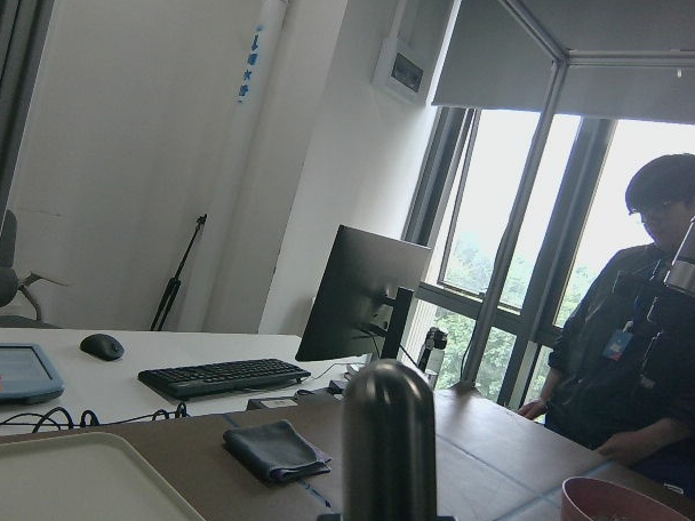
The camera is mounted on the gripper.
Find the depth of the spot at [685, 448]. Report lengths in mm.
Roughly 1308mm.
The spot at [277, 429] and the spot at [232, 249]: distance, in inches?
roughly 75.4in
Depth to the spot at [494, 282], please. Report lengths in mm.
It's roughly 1420mm from the lens.
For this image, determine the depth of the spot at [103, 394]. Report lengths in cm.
I'd estimate 103.5cm.
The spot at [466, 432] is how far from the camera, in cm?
It's roughly 111.8cm from the lens.
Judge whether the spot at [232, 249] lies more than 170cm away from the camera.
Yes
